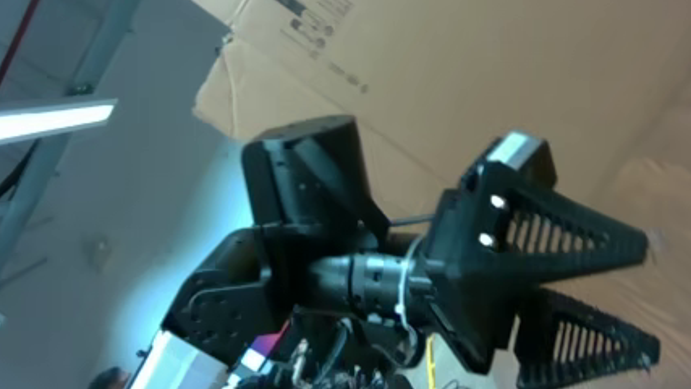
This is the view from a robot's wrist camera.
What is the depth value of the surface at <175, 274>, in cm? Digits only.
396.6
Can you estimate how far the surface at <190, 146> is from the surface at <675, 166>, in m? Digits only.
3.427
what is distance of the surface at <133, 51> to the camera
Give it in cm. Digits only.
365.0
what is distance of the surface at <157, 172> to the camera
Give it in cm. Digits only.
381.3
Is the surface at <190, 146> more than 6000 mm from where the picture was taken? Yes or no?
no
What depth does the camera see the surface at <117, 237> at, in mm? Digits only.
3943
